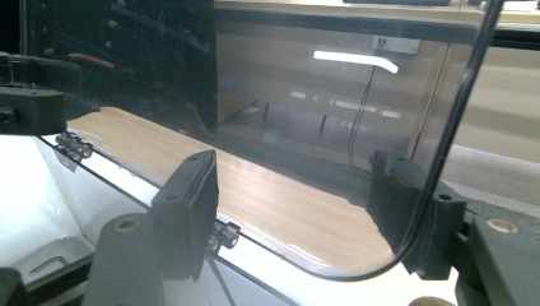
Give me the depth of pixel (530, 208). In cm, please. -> Approximately 117.9 cm.
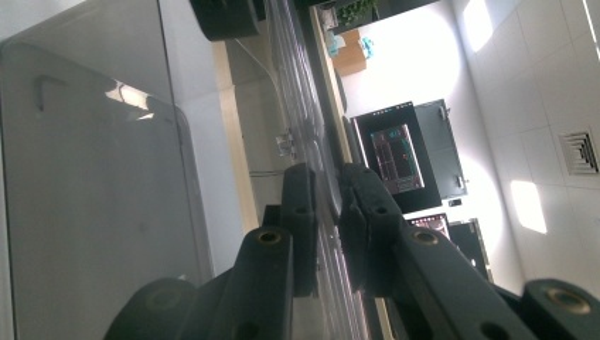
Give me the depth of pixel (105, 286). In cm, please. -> Approximately 18.3 cm.
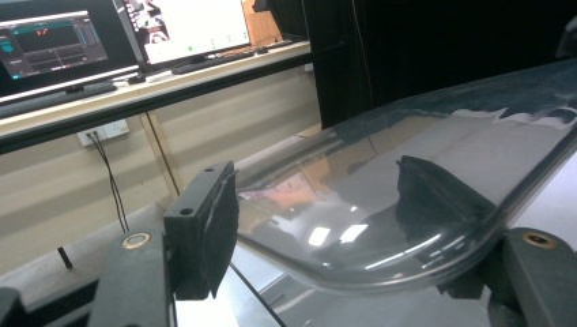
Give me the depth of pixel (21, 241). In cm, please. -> Approximately 107.4 cm.
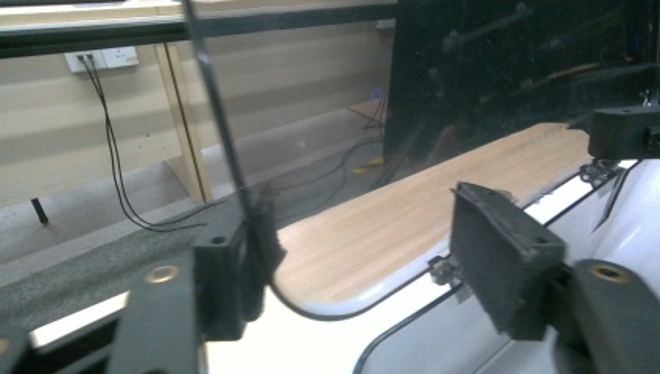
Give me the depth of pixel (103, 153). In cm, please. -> Approximately 106.2 cm.
